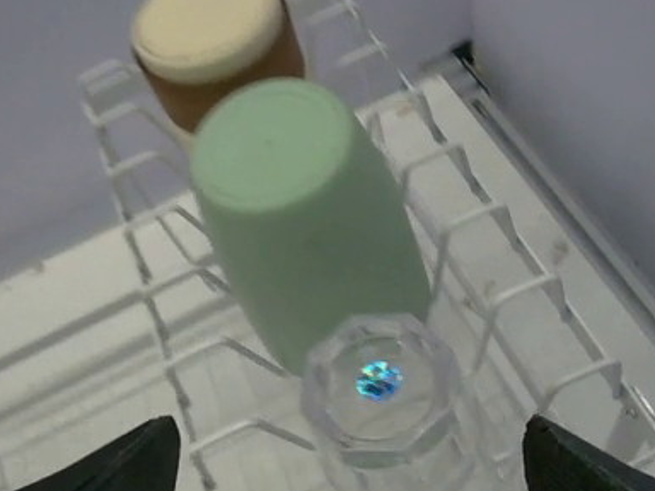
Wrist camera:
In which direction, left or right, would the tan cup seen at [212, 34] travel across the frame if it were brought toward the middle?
right
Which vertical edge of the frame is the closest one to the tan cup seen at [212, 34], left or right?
left
